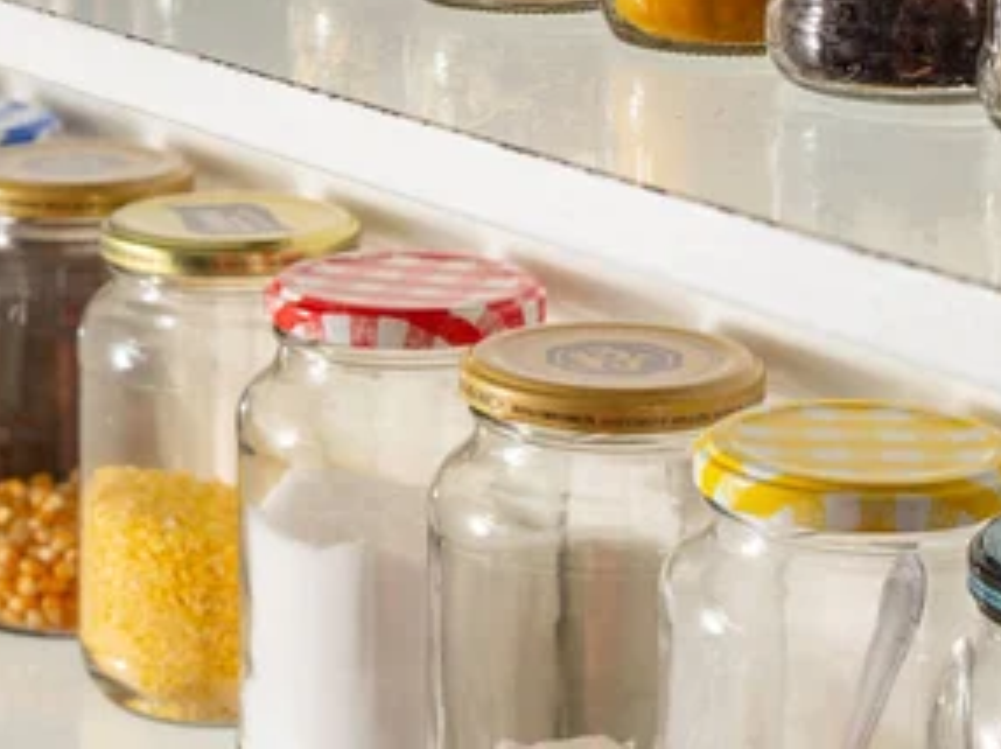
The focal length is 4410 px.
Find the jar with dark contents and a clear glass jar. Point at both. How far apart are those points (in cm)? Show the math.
Jar with dark contents: pixel (22, 369), depth ≈ 125.4 cm
Clear glass jar: pixel (176, 439), depth ≈ 120.4 cm
Gap across the image ≈ 4.9 cm
Depth gap = 125.4 - 120.4 = 5.0 cm
Distance = sqrt(gap across the image^2 + depth gap^2) = sqrt(4.9^2 + 5.0^2) = 7.0 cm
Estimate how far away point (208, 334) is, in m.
1.208
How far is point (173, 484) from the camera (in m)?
1.197
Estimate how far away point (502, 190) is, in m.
0.921
